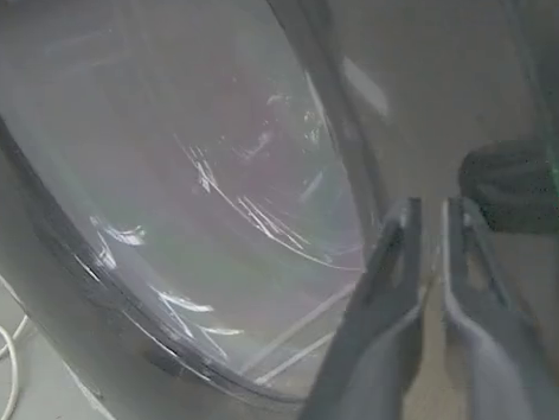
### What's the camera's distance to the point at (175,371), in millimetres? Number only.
367

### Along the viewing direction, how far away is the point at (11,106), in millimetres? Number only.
385

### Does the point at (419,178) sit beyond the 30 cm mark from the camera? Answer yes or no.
No.

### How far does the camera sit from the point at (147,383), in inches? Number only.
15.1

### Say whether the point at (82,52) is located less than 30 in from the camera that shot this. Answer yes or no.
Yes.

